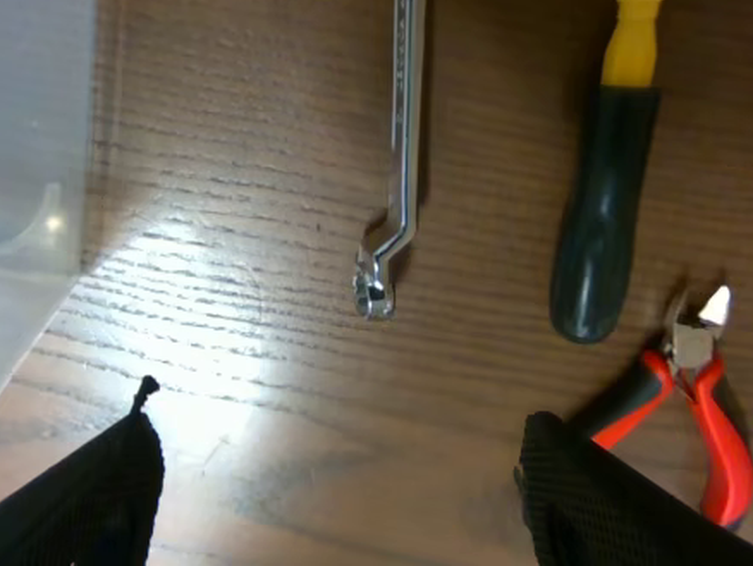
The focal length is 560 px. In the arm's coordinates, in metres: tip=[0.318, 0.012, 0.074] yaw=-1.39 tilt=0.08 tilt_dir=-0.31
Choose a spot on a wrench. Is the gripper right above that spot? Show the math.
Wrench: pixel (389, 238)
Going straight down, the gripper lands at: (327, 264)
Offset right in the image ~ 0.018 m
Offset up in the image ~ 0.011 m
Image right, in the arm's axes = (cos(yaw), sin(yaw)) = (cos(-1.39), sin(-1.39)) = (0.180, -0.984)
Image up, in the arm's axes = (-sin(yaw), cos(yaw)) = (0.984, 0.180)
Move = offset right * image right + offset up * image up = 0.018 * (0.180, -0.984) + 0.011 * (0.984, 0.180) = (0.014, -0.016) m
Target = tip + move = (0.318, 0.012) + (0.014, -0.016) = (0.332, -0.004) m
Distance to move = sqrt(0.014**2 + (-0.016)**2) = 0.021 m
Lined up (within 0.02 m)? 0.021 >= 0.02, so no
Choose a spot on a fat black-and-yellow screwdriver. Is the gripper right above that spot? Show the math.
Fat black-and-yellow screwdriver: pixel (592, 265)
Going straight down, the gripper lands at: (327, 264)
Offset right in the image ~ 0.076 m
Offset up in the image ~ 0.008 m
Image right, in the arm's axes = (cos(yaw), sin(yaw)) = (cos(-1.39), sin(-1.39)) = (0.180, -0.984)
Image up, in the arm's axes = (-sin(yaw), cos(yaw)) = (0.984, 0.180)
Move = offset right * image right + offset up * image up = 0.076 * (0.180, -0.984) + 0.008 * (0.984, 0.180) = (0.022, -0.073) m
Target = tip + move = (0.318, 0.012) + (0.022, -0.073) = (0.340, -0.061) m
Distance to move = sqrt(0.022**2 + (-0.073)**2) = 0.076 m
Lined up (within 0.02 m)? 0.076 >= 0.02, so no
